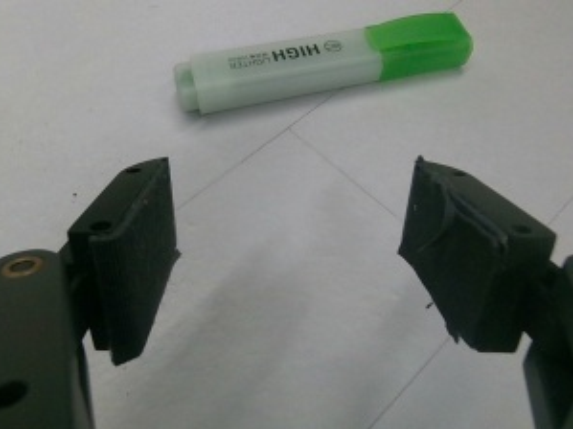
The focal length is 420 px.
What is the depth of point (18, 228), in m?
0.15
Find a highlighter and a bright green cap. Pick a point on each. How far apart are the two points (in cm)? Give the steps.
Highlighter: at (230, 79), depth ≈ 16.0 cm
Bright green cap: at (422, 43), depth ≈ 16.5 cm
Gap in the image plane ≈ 7.8 cm
Depth gap = 16.5 − 16.0 = 0.5 cm
Distance = √(gap in the image plane² + depth gap²) = √(7.8² + 0.5²) = 7.8 cm
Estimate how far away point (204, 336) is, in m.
0.13
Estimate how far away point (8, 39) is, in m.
0.20
